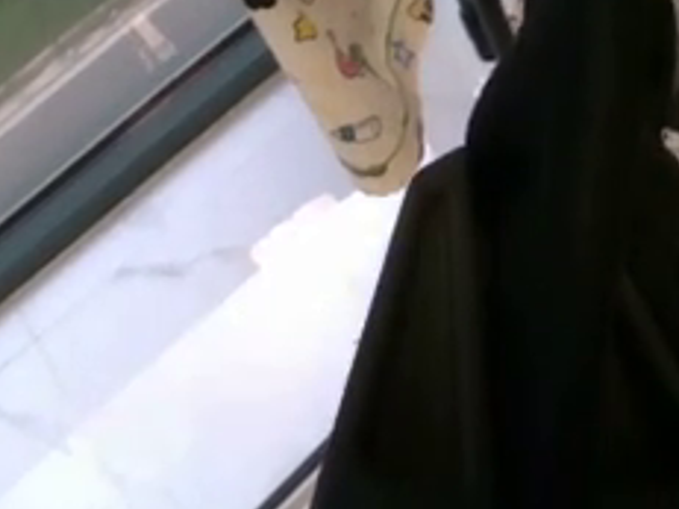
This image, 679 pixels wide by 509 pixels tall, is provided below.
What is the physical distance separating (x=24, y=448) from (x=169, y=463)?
0.826 ft

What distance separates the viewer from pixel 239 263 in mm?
1494

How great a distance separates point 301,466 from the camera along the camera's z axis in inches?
49.57

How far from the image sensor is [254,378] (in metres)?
1.38

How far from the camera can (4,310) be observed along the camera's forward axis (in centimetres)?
161.7

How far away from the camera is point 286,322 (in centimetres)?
140.9

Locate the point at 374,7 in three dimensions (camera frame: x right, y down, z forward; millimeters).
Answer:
(29, -202, 780)

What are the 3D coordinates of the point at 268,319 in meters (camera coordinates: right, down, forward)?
(-0.103, 0.096, 1.423)

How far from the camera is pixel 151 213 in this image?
1613mm

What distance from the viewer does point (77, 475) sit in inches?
55.25

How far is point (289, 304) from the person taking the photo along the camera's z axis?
142.2cm

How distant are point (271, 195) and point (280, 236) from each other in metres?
0.08

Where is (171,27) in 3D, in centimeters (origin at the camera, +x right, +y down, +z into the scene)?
(-28.1, -37.9, 161.3)

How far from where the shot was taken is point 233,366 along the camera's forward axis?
1.40m
